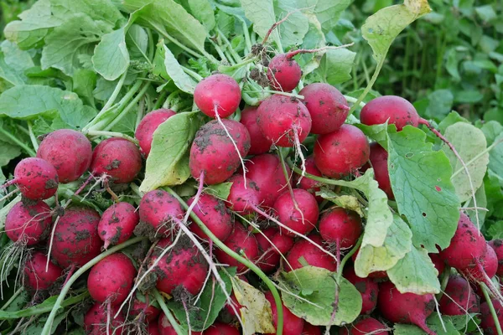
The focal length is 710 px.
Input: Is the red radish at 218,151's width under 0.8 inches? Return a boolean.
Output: False
